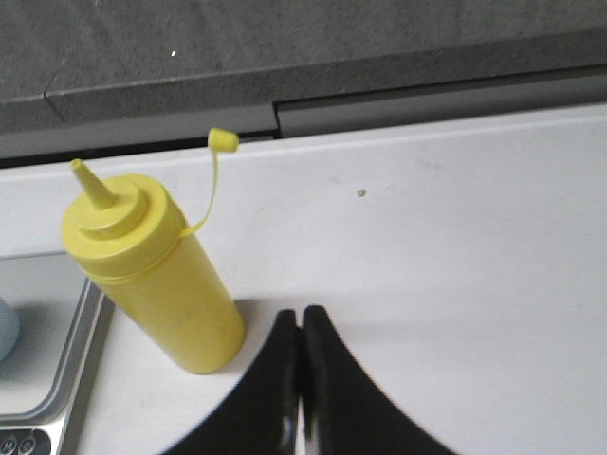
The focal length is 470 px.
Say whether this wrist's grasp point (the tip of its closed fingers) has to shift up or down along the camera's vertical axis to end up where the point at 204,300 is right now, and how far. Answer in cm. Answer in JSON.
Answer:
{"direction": "down", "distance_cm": 2.1}

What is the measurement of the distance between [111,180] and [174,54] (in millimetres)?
275

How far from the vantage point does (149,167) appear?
0.52 m

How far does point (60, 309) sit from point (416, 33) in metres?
0.39

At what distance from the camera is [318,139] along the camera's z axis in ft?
1.67

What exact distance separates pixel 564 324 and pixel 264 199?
276 mm

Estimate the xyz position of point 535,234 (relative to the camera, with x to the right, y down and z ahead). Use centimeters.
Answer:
(19.6, 1.5, 39.3)

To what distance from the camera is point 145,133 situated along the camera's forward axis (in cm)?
52.5

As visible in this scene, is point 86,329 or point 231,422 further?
point 86,329

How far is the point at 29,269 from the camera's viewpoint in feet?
1.32

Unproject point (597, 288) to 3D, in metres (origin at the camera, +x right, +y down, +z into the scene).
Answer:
(0.224, 0.054, 0.355)

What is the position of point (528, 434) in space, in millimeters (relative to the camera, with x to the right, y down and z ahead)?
(145, 139, 300)

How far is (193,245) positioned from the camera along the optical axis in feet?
0.90

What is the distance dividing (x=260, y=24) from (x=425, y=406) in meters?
0.40

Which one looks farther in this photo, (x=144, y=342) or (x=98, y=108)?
(x=98, y=108)

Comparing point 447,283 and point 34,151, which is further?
point 34,151

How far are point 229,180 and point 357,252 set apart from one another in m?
0.16

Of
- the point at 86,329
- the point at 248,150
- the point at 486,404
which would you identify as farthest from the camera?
the point at 248,150

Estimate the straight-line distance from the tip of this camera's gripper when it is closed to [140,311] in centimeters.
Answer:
18.7

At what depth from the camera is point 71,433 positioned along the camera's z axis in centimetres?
33.9

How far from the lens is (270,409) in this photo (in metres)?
0.07

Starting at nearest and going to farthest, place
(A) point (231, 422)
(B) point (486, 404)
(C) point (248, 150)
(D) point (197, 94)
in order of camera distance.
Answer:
(A) point (231, 422) → (B) point (486, 404) → (D) point (197, 94) → (C) point (248, 150)

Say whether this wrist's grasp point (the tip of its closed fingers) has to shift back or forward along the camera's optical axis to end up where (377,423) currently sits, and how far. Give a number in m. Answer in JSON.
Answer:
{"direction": "back", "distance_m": 0.049}

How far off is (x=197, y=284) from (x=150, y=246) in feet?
0.17

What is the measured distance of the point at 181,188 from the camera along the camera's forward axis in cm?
49.4

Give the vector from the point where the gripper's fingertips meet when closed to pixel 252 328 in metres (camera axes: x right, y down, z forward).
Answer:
(-0.042, 0.058, 0.260)

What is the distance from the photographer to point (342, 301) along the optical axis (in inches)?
14.98
